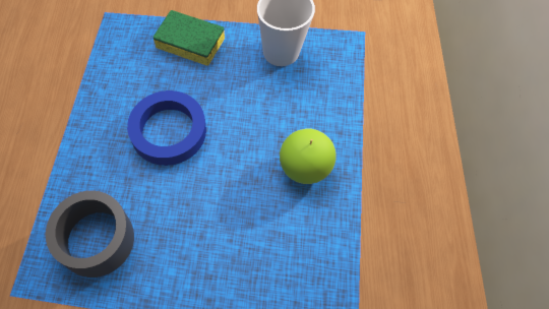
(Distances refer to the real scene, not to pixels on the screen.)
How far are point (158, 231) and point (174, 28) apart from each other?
0.325m

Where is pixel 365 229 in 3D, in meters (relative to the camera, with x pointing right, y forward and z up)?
(0.116, 0.627, -0.097)

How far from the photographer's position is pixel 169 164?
2.130ft

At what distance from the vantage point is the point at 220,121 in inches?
27.16

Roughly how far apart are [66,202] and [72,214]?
0.080ft

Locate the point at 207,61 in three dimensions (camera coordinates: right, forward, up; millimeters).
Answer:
(-103, 725, 144)

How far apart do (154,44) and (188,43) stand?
70mm

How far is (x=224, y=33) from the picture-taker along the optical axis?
747 mm

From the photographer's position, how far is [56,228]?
55.3cm

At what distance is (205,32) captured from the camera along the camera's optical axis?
0.733 metres

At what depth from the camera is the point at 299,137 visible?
2.000 ft

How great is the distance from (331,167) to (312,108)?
12.5cm

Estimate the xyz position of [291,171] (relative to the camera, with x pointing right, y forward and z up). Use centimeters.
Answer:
(2.1, 61.1, -2.2)

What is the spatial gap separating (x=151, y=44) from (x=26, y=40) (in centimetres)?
21.3

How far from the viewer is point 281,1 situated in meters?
0.706

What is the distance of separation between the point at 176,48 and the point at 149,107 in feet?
0.378

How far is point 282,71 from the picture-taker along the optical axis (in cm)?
73.7

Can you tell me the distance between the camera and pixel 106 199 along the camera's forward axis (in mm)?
572
